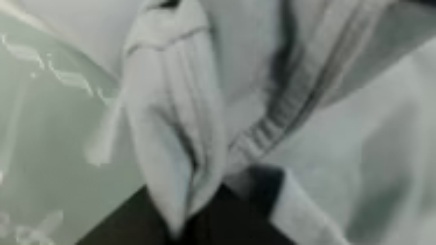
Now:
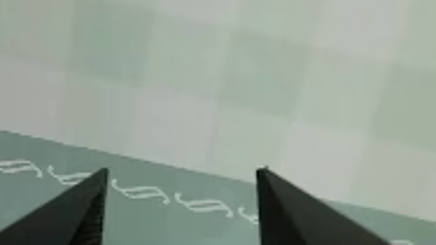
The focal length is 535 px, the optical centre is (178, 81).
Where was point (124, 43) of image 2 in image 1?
out of view
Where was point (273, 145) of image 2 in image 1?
out of view
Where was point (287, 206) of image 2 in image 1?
on the gripper
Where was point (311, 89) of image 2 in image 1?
out of view
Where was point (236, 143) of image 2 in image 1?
out of view
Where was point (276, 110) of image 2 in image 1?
out of view
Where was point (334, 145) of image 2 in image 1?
out of view
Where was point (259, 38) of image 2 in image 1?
out of view
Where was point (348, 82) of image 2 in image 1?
out of view
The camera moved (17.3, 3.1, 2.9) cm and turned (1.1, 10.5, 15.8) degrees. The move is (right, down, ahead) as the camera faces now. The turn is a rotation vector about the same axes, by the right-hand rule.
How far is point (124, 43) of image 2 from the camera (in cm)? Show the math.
Same point in image 1: out of view, so can't triangulate
Estimated depth ≈ 26.8 cm
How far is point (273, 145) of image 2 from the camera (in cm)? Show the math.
Same point in image 1: out of view, so can't triangulate
Estimated depth ≈ 28.0 cm
